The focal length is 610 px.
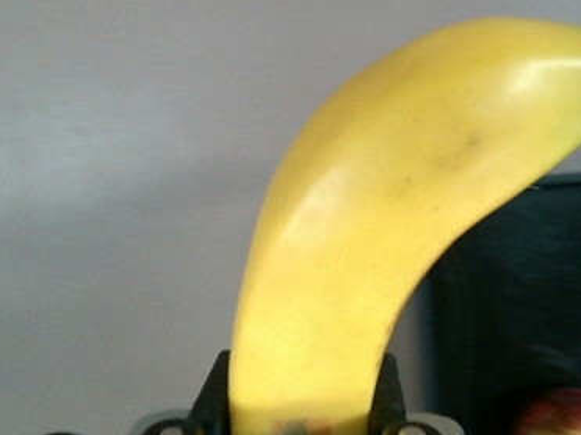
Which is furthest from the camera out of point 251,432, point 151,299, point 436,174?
point 151,299

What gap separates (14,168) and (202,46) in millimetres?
136

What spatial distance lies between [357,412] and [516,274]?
10.65 inches

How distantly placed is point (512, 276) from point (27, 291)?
0.978 feet

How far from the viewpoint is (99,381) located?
1.294ft

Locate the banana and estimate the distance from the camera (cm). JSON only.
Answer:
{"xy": [384, 204], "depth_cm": 11.0}

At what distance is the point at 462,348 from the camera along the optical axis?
1.224 feet

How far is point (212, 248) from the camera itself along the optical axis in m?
0.38

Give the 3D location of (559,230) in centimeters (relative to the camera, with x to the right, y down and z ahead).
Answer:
(16.4, 0.8, 35.8)

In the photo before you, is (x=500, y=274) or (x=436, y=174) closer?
(x=436, y=174)

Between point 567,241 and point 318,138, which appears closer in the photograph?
point 318,138

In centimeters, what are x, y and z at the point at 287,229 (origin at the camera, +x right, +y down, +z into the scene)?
(0.0, 0.2, 11.3)

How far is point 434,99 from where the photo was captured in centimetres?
10.5

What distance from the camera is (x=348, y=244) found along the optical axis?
0.11 metres

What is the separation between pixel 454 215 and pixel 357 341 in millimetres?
31

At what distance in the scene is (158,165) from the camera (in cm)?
37.4

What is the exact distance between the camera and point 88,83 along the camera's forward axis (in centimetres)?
37.0

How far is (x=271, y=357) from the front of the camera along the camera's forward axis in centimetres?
12.1
